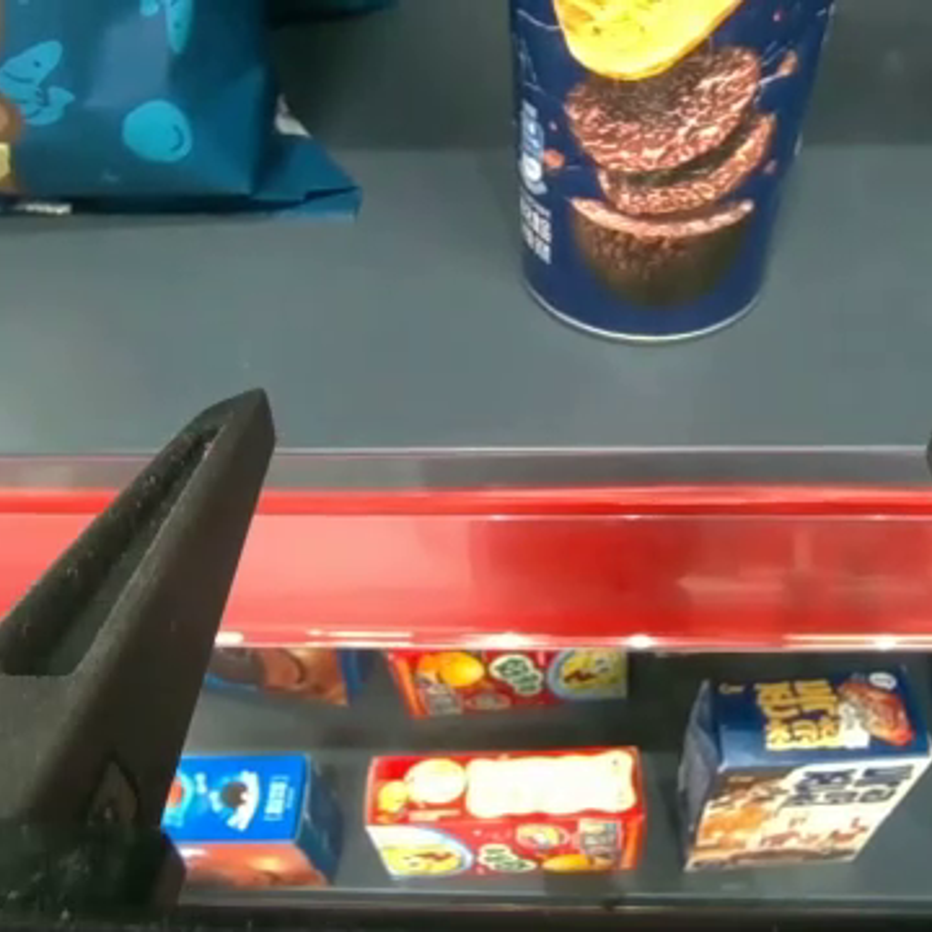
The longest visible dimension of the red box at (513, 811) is 5.8 inches.
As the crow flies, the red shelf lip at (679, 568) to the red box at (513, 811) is 11.9 inches.
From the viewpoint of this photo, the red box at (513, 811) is 17.7 inches away.
